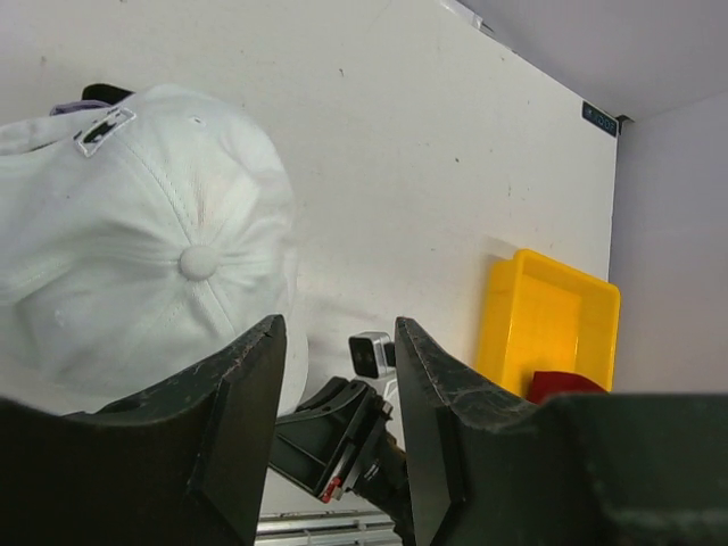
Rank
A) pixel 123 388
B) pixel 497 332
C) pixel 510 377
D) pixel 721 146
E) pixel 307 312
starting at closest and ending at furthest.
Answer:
pixel 123 388, pixel 307 312, pixel 497 332, pixel 510 377, pixel 721 146

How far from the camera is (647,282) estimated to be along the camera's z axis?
31.59 inches

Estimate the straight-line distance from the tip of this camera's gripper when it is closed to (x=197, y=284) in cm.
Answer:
10.2

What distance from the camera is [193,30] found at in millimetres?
474

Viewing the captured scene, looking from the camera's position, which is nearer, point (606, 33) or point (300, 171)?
point (300, 171)

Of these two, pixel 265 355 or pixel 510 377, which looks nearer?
pixel 265 355

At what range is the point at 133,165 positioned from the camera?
198mm

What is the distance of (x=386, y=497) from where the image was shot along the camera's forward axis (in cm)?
39.8

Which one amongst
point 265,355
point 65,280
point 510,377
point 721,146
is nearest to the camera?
point 265,355

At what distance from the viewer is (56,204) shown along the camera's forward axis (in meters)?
0.20

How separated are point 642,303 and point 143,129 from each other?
0.87 meters

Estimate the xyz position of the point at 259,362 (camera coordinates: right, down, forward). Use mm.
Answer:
(-25, 22, 115)

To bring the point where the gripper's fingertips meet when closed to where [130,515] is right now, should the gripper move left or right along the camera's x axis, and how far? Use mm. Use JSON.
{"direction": "left", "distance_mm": 24}

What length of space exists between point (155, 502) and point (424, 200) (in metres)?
0.58

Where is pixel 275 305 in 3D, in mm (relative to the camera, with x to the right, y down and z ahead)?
(-47, 16, 262)

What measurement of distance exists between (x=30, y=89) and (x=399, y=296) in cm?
44.5

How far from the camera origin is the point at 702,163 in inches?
30.26

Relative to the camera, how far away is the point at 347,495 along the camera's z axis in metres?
0.53

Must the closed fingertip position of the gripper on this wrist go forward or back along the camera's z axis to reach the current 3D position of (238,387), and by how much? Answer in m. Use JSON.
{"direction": "back", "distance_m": 0.053}

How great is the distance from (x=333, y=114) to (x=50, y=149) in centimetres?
39.4

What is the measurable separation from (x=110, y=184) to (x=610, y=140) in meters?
0.91

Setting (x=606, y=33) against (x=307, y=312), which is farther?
(x=606, y=33)

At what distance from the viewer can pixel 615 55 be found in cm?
72.5

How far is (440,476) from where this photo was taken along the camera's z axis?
74mm

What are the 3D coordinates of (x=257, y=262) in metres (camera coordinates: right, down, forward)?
(-0.053, -0.008, 0.243)

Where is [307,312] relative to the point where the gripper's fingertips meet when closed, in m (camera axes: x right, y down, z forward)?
(-0.050, 0.024, 0.372)

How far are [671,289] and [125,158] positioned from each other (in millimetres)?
869
